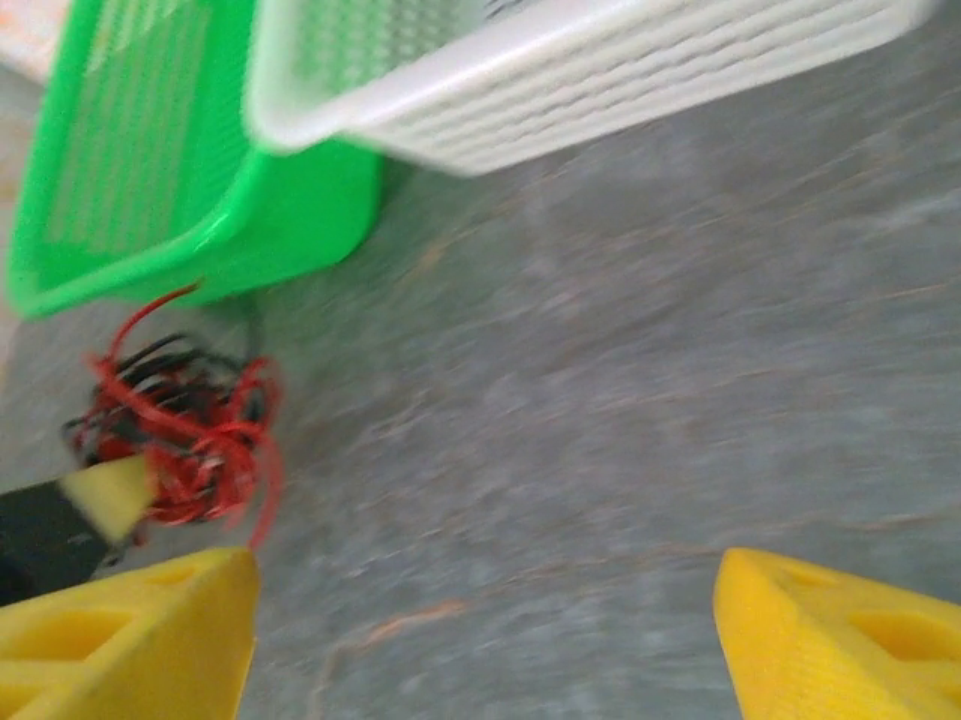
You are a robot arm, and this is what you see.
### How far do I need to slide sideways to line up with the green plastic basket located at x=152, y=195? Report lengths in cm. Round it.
left 25

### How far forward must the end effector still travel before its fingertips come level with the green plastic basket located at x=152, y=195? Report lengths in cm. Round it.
37

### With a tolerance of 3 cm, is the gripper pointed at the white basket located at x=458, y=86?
No.

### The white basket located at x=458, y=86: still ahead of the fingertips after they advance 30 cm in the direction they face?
No.

